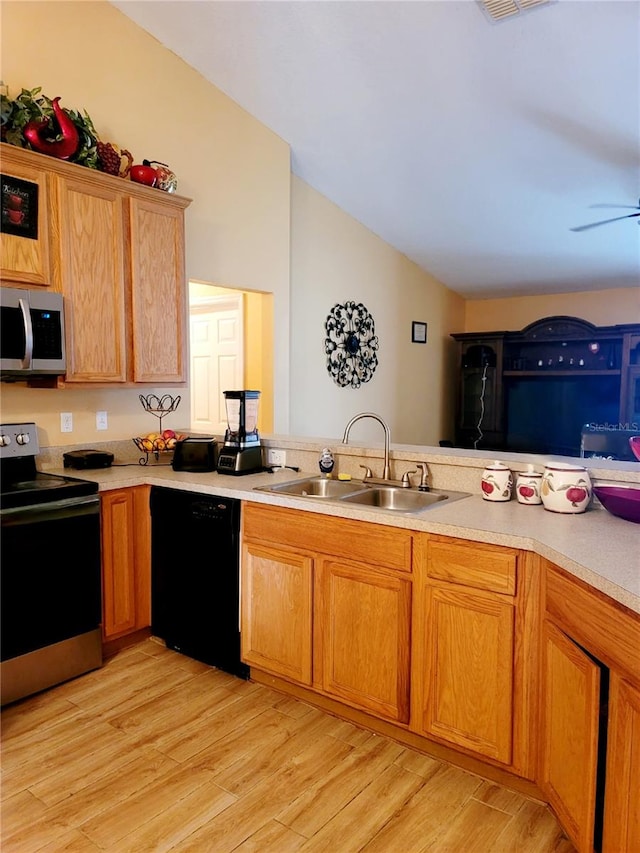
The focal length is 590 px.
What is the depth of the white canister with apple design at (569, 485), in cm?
216.4
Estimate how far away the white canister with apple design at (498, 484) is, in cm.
238.5
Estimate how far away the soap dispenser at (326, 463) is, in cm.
292.6
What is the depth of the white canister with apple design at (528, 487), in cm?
232.2
